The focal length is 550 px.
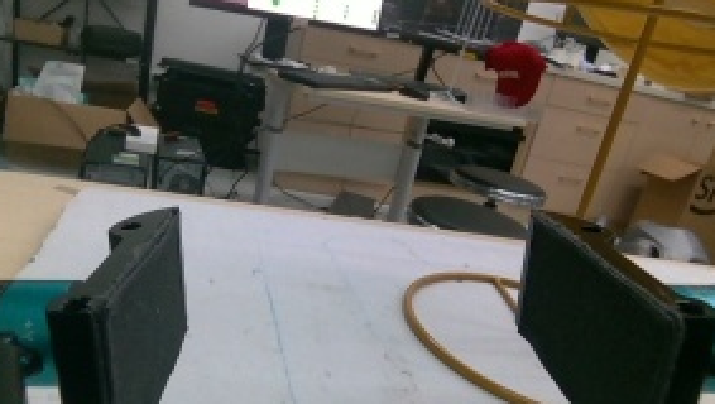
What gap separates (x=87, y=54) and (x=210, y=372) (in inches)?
115.07

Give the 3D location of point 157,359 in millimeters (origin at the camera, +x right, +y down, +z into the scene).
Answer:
(-31, 25, 83)

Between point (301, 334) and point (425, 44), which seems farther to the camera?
point (425, 44)

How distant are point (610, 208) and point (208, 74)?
2338 mm

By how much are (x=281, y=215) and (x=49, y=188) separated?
19.3cm

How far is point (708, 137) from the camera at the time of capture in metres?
3.201

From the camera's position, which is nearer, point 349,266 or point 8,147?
point 349,266

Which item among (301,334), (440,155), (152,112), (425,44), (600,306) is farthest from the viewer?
(440,155)

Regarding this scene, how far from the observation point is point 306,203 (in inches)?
102.41

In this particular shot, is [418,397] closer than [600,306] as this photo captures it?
No

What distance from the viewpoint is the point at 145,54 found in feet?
9.149

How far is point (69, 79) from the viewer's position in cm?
233.7

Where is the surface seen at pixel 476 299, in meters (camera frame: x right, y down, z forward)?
(0.079, 0.066, 0.376)

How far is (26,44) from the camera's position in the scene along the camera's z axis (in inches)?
102.34

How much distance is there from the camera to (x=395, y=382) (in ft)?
0.866

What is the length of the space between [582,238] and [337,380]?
7.25 inches

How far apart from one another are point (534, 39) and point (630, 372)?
3402mm

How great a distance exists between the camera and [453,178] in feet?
6.269

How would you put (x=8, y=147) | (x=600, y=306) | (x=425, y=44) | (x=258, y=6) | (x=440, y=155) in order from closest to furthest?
1. (x=600, y=306)
2. (x=258, y=6)
3. (x=425, y=44)
4. (x=8, y=147)
5. (x=440, y=155)

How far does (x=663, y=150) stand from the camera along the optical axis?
3.193 metres

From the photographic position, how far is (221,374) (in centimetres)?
23.8

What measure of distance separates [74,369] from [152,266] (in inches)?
0.81

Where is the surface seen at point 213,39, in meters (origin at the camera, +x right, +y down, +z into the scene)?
(-0.795, -0.894, 2.982)
